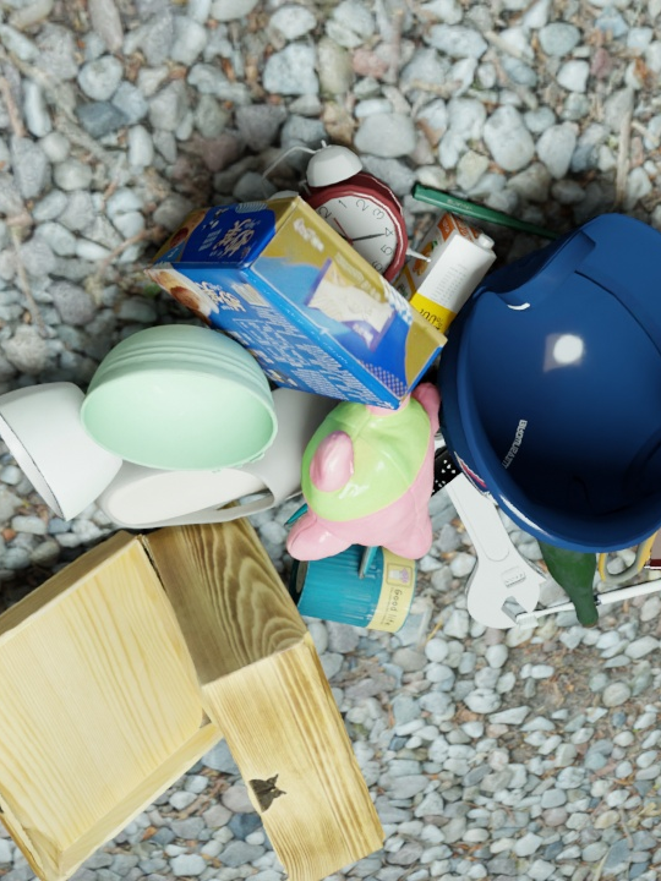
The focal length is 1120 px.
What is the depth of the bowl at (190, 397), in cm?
88.9
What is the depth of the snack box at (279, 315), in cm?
84.4
